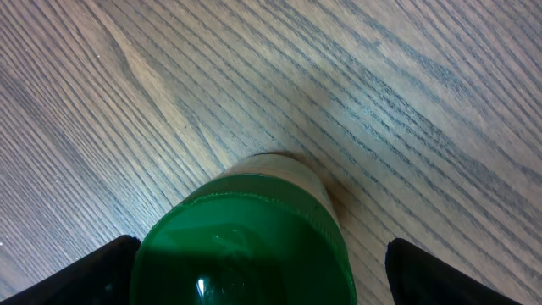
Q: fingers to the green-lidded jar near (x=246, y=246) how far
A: Approximately 2.7cm.
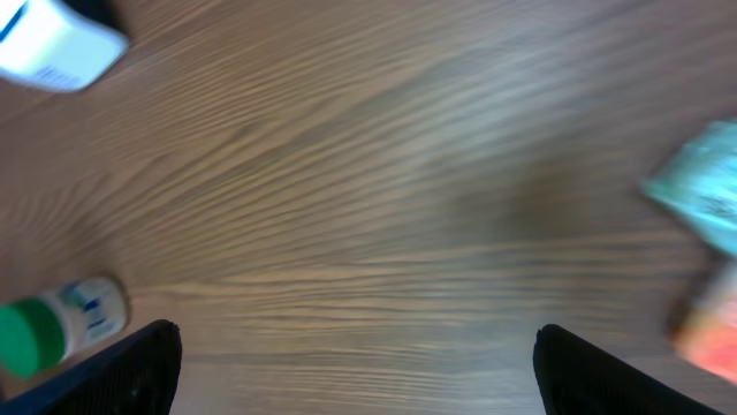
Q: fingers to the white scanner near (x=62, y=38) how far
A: Approximately 34.1cm.
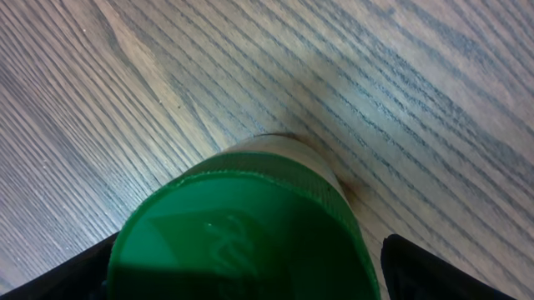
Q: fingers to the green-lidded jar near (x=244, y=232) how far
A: Approximately 3.7cm.
